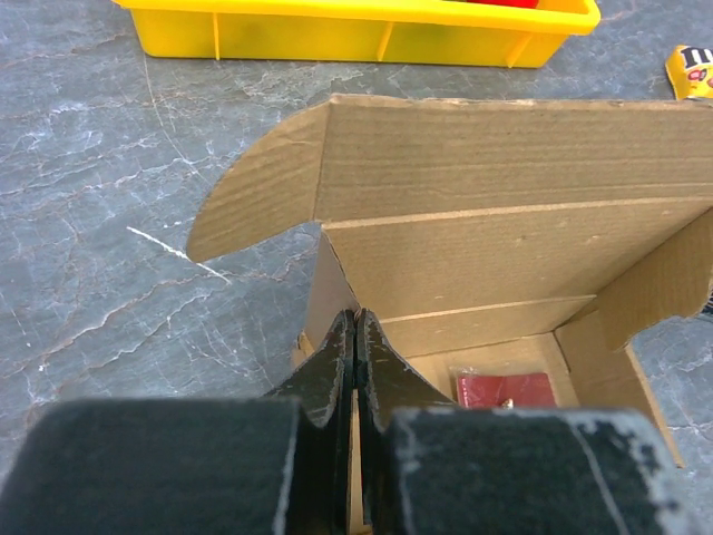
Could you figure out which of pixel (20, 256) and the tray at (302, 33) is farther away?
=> the tray at (302, 33)
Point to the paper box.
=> (490, 166)
